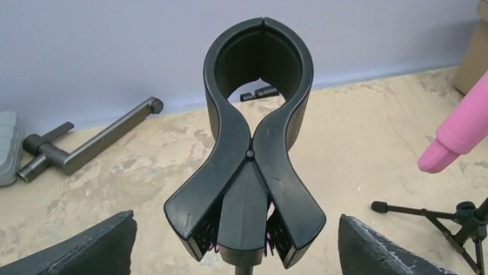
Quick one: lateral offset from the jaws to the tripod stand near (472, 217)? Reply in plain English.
Relative to the jaws, the side-to-side position of the tripod stand near (472, 217) is 26.4 cm to the right.

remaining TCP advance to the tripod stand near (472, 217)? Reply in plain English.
Along the tool axis, the tripod stand near (472, 217) sits beyond the tool tip by 16.2 cm.

